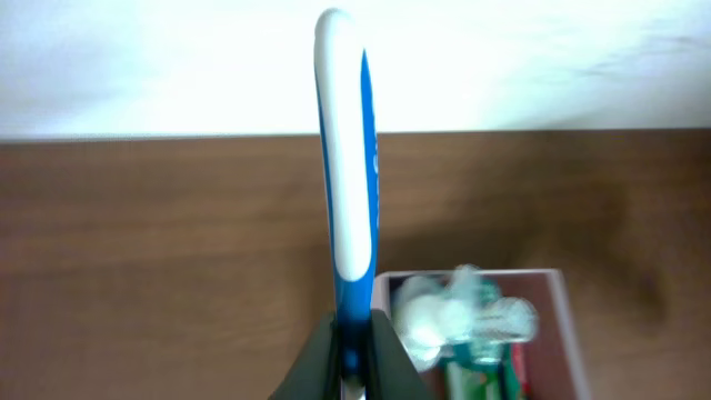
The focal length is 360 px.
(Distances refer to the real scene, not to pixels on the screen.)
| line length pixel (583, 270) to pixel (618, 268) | 0.058 meters |
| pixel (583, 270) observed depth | 0.487 meters |
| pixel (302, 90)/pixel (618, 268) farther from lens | pixel (618, 268) |
